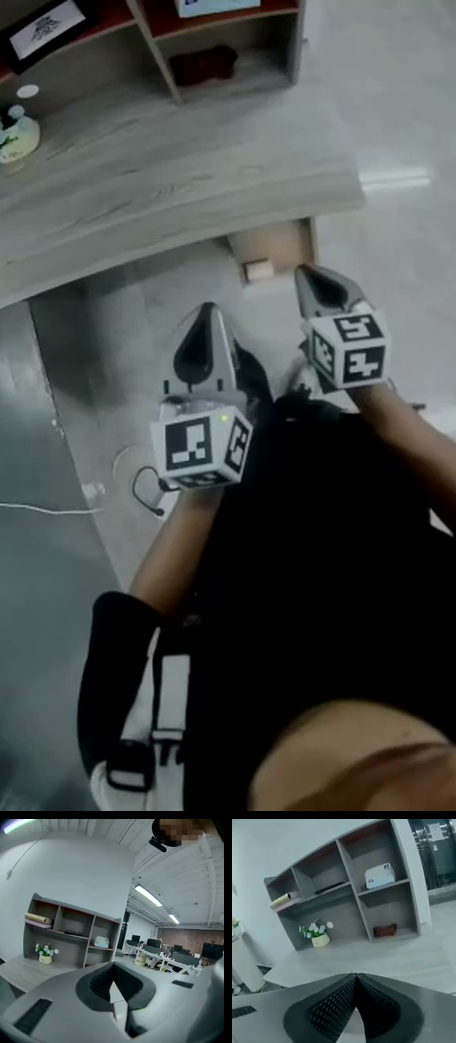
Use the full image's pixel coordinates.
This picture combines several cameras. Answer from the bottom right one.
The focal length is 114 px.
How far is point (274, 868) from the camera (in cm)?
72.0
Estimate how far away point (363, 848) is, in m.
0.543
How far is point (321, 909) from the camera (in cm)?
74.6
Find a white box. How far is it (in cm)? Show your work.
Pixel: (379, 877)
Edges: (365, 880), (394, 871)
Size in the image = sqrt((394 - 365)^2 + (880 - 871)^2) = 30 px
Physical size ≈ 13.6 cm
Distance = focal length * physical size / size in the image = 114 * 13.6 / 30 = 51.7 cm
